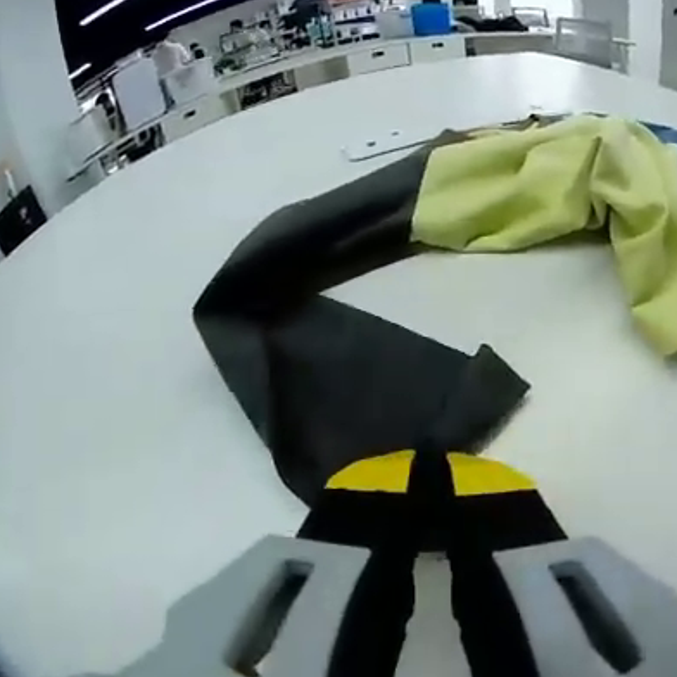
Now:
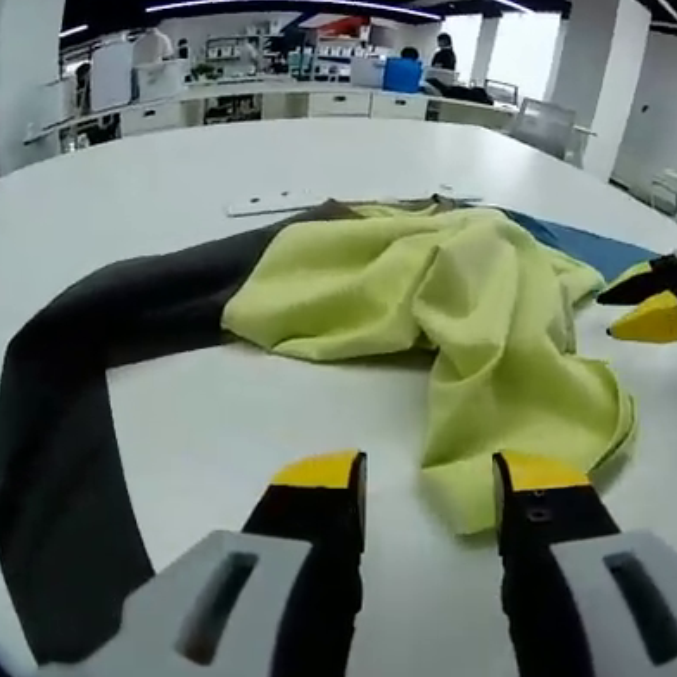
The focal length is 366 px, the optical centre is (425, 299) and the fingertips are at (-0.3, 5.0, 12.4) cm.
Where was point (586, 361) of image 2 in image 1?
out of view
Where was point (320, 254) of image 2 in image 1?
[477, 166]
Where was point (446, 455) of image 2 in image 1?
[646, 295]
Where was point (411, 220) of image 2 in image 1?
[531, 133]
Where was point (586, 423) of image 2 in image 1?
out of view
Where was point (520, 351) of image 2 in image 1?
[674, 210]
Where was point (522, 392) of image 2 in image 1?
out of view
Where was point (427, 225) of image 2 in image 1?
[548, 135]
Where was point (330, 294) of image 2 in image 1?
[500, 195]
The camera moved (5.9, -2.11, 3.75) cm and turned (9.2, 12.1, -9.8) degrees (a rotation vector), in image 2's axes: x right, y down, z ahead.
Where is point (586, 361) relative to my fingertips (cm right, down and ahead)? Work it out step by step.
In image 1: out of view, so can't triangulate
Depth by eye ≈ 16.2 cm
Right of the camera ≈ 7.7 cm
Down from the camera ≈ 3.0 cm
From the fingertips = (right, down, depth) − fingertips = (7.7, 3.0, 16.2) − (-0.3, 5.0, 12.4) = (8.0, -2.0, 3.8) cm
Between the fingers? no
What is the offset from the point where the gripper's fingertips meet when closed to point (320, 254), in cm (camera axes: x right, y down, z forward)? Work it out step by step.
In image 1: (477, 166)
Lens distortion: too large to triangulate
Depth by eye ≈ 21.9 cm
Right of the camera ≈ -6.5 cm
Down from the camera ≈ -2.8 cm
From the fingertips = (right, down, depth) − fingertips = (-6.5, -2.8, 21.9) − (-0.3, 5.0, 12.4) = (-6.2, -7.8, 9.5) cm
Between the fingers? no
